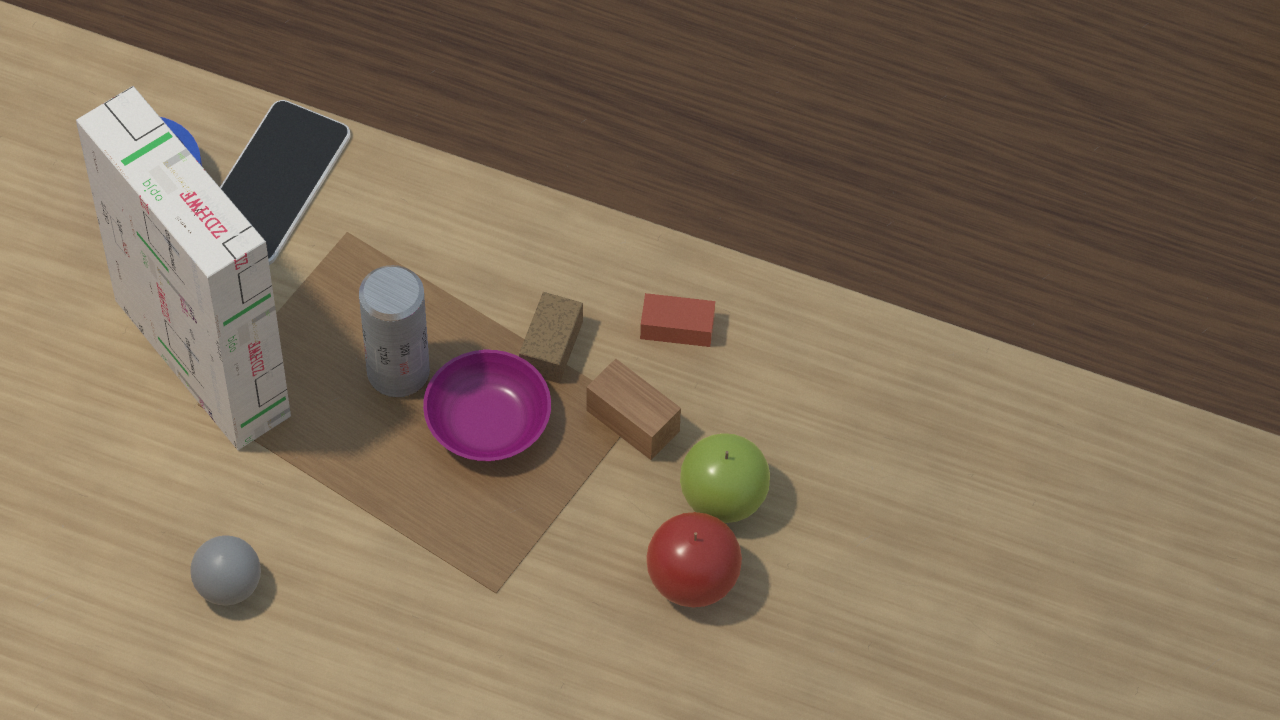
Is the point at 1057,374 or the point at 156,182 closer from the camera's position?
the point at 156,182

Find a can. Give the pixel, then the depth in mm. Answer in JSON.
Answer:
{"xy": [394, 330], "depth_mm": 2875}

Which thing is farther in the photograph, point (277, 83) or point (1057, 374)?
point (277, 83)

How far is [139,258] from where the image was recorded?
285.9 centimetres

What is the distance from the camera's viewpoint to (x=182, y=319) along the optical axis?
2.852 metres

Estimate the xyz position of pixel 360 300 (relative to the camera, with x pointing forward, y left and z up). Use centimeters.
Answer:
(287.0, 22.7, 4.8)

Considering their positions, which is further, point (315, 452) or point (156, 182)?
point (315, 452)

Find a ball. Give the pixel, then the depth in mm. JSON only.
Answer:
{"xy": [225, 570], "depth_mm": 2832}

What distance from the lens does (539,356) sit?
2959 millimetres

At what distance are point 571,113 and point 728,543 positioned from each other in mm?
1181

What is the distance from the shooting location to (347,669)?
2849mm

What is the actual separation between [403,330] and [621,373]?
192mm

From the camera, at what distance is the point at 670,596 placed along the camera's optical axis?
2847 mm

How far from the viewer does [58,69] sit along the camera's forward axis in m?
3.140

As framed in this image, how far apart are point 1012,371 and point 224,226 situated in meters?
0.701

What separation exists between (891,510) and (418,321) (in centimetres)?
42.2

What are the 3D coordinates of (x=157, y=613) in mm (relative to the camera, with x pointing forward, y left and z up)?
(2872, 392, -206)

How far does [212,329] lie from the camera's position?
9.143 feet

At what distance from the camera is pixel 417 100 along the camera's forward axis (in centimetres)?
394.1
